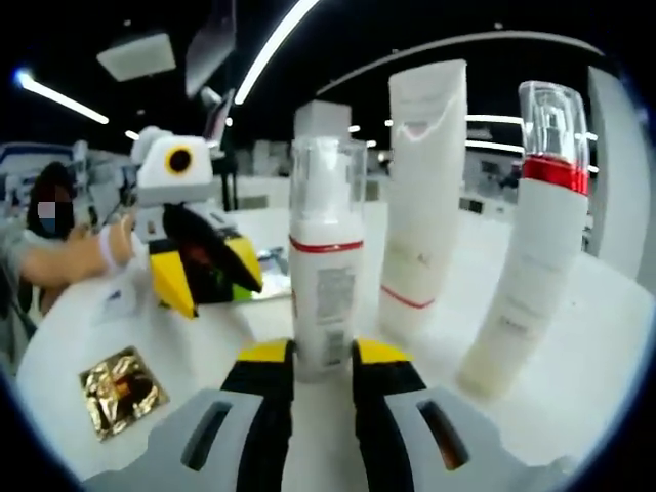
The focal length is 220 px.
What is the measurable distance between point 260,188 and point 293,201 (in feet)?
6.932

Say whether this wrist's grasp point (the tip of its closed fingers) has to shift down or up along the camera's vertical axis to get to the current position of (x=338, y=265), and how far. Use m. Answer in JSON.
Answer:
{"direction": "up", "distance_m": 0.048}

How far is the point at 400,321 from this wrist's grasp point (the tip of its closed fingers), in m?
0.041

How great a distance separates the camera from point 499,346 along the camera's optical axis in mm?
75

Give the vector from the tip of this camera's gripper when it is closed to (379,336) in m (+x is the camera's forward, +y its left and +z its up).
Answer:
(0.019, -0.029, -0.011)

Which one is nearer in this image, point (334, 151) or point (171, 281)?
point (334, 151)

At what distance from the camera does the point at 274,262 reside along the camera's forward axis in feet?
0.855

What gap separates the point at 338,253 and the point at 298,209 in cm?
2.2

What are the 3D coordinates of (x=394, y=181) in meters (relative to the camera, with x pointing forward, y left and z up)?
(0.131, -0.044, 0.041)

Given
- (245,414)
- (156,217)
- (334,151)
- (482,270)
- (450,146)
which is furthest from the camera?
(482,270)

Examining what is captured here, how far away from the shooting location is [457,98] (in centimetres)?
8.1

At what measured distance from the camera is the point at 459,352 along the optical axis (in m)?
0.122

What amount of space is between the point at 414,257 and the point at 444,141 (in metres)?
0.069

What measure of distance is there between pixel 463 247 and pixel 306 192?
36.4 centimetres

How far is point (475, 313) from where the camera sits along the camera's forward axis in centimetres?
16.2

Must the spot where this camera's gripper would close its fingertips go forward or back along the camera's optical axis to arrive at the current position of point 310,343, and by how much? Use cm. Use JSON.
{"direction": "back", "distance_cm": 3.5}

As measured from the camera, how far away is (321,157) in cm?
7.1

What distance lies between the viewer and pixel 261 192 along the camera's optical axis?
6.656 feet

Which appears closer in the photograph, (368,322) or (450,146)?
(450,146)

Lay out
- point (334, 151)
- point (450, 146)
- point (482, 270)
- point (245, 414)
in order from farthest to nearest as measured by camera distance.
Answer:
1. point (482, 270)
2. point (450, 146)
3. point (334, 151)
4. point (245, 414)

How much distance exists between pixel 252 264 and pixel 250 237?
238mm

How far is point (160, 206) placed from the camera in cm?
15.0

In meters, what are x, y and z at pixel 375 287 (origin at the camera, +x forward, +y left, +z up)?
(0.215, -0.051, -0.042)

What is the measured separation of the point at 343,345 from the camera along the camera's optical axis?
0.098 meters

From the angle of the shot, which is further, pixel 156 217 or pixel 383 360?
pixel 156 217

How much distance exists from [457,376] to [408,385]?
75mm

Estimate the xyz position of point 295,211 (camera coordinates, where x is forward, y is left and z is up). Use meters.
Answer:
(0.078, 0.011, 0.012)
